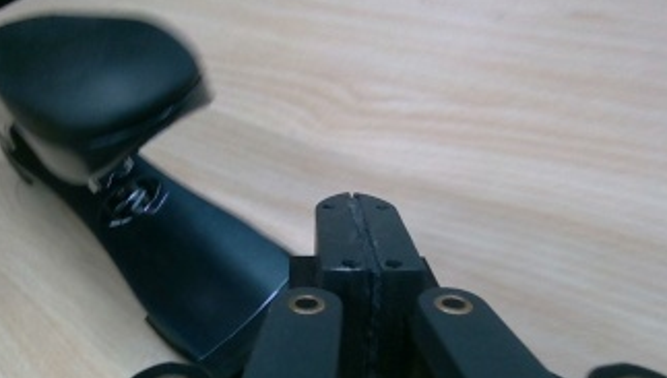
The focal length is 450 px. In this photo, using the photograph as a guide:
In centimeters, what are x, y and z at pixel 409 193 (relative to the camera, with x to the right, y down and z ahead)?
(3.1, 0.2, 18.2)

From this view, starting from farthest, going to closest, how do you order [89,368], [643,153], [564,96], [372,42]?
[372,42] > [564,96] > [643,153] > [89,368]

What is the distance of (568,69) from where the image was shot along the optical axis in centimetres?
22.1

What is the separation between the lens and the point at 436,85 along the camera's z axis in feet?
0.755

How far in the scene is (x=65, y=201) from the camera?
0.207m

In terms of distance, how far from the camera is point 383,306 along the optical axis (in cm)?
7.7

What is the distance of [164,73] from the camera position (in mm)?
99

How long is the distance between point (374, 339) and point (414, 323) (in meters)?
0.011

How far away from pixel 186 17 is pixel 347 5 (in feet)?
0.425

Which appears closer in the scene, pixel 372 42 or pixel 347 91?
pixel 347 91

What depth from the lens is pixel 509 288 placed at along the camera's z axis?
0.146m

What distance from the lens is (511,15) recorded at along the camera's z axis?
265 mm

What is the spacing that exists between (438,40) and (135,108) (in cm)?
20.4

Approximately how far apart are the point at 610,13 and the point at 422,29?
0.098 meters

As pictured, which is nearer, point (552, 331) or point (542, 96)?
point (552, 331)

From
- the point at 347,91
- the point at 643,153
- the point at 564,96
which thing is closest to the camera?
the point at 643,153

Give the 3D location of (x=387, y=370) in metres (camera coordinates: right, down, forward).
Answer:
(0.009, 0.032, 0.078)

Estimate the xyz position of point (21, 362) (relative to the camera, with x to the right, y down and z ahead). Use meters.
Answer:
(-0.113, 0.063, 0.155)

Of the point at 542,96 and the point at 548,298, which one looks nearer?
the point at 548,298

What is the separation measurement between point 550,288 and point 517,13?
0.183 metres

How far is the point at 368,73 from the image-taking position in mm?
248

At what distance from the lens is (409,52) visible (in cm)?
25.6

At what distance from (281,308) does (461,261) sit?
0.102m
